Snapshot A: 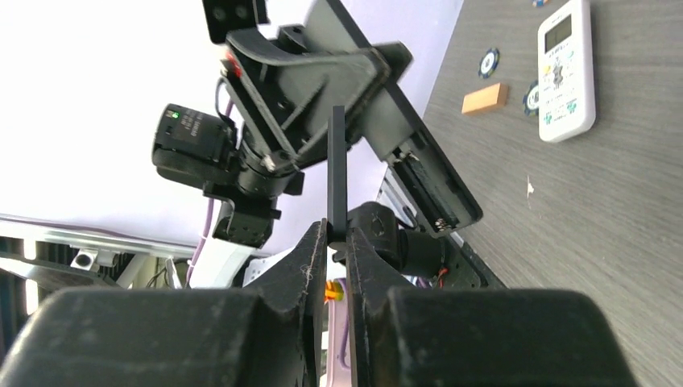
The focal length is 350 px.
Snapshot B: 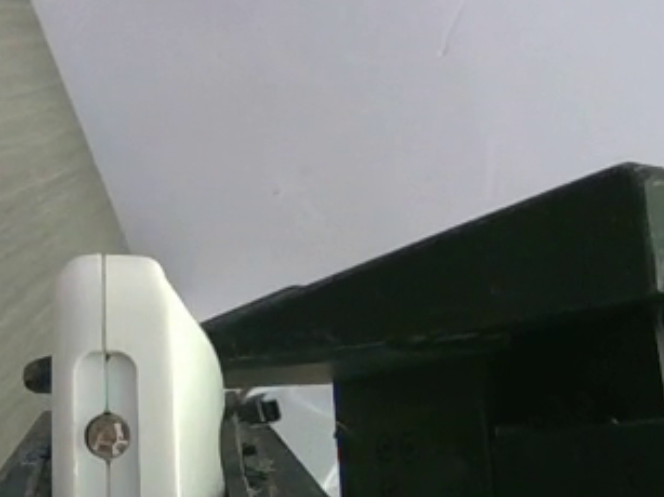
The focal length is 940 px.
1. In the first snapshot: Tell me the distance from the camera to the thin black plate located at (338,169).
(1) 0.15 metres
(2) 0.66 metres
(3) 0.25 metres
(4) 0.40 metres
1
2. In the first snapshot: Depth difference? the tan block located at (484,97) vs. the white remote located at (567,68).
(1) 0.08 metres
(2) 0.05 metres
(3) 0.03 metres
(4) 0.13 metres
4
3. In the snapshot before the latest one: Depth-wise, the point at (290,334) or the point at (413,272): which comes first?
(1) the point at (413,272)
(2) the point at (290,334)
2
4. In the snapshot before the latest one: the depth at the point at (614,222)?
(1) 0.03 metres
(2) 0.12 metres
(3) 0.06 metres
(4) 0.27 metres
4
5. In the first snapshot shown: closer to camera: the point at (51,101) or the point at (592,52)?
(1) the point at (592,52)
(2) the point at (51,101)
1
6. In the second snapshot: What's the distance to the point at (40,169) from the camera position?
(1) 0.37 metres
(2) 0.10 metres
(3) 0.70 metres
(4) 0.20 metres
3
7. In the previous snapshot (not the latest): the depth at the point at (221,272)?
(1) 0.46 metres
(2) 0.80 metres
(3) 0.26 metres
1
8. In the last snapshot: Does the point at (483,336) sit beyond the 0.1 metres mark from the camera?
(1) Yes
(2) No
1
